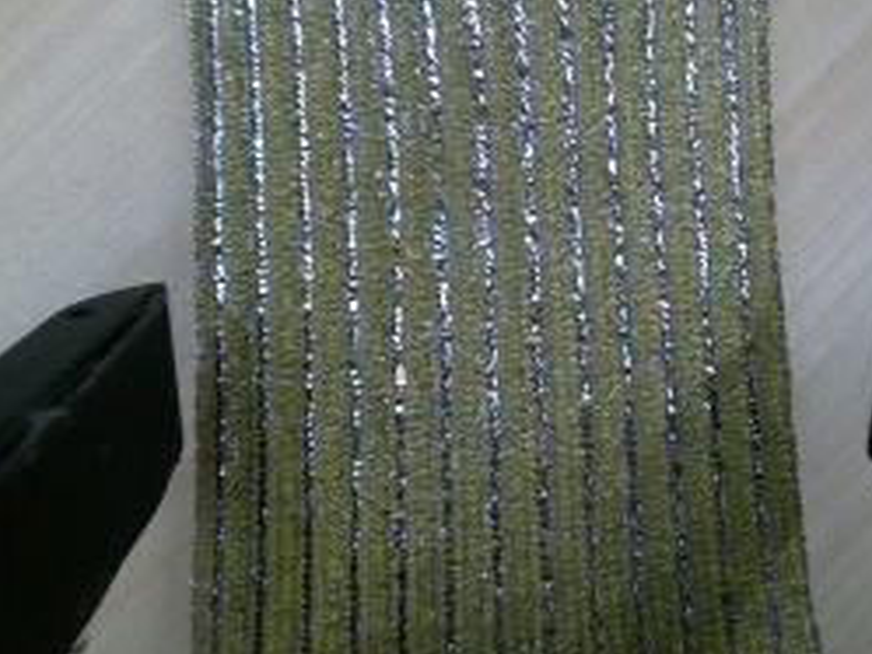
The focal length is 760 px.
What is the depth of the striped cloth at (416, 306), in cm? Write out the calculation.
Physical size ~ 7.9 cm
Edges: (200, 311), (778, 299)
Size in pixels = sqrt((778 - 200)**2 + (311 - 299)**2) = 578 px
Depth = focal length * physical size / size in pixels = 760 * 7.9 / 578 = 10.4 cm
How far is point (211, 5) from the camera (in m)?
0.12
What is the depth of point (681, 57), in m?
0.12
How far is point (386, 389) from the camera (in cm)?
9.9
